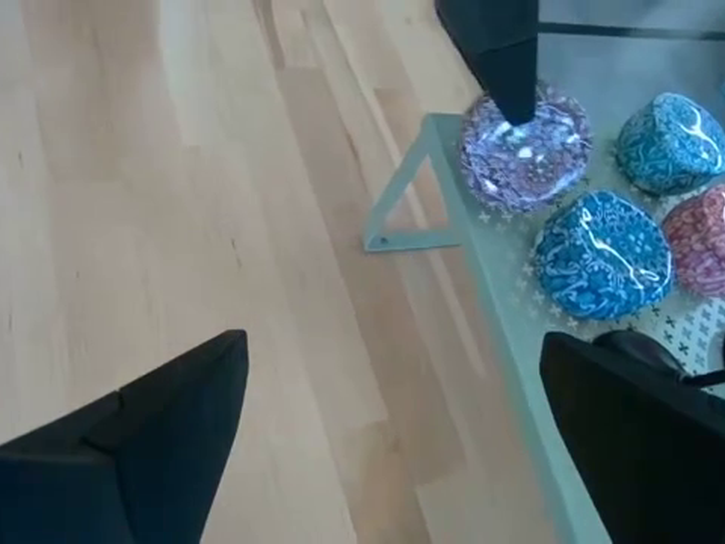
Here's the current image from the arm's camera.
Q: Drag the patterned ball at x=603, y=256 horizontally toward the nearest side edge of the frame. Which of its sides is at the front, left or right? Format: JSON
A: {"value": "right"}
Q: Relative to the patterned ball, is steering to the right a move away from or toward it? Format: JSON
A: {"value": "toward"}
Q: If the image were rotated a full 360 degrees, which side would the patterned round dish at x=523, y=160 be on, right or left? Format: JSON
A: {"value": "right"}
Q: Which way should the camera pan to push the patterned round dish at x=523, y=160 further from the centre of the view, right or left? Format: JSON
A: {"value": "left"}
